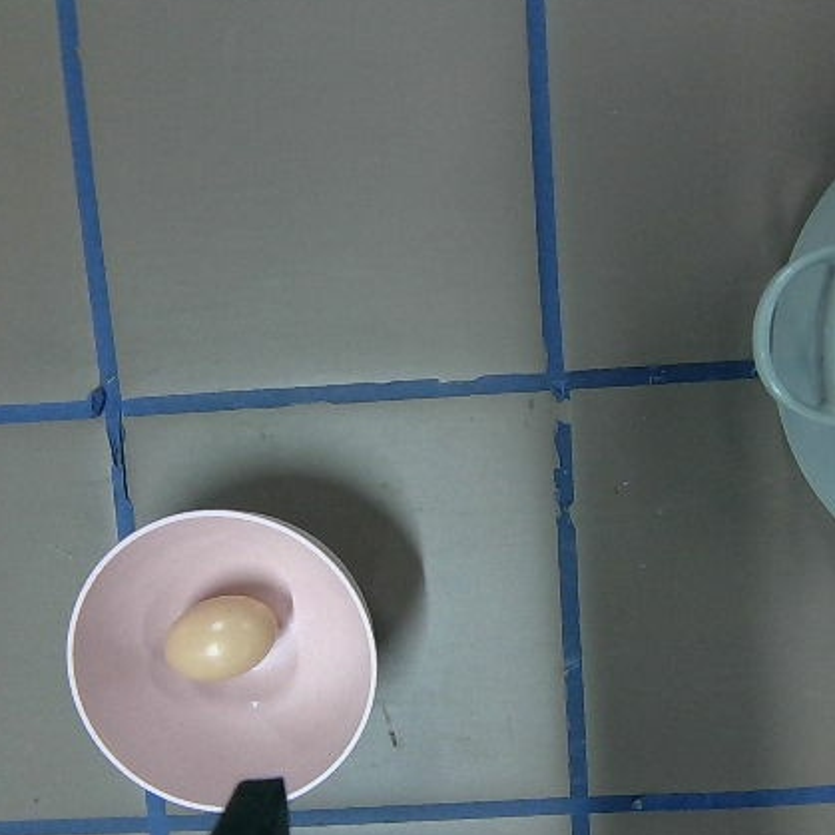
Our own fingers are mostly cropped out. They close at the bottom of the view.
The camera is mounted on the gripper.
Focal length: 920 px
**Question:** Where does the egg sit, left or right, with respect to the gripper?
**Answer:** Left

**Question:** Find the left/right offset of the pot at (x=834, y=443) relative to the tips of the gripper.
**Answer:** Right 133 millimetres

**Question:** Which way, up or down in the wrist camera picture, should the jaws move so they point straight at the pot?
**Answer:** Up

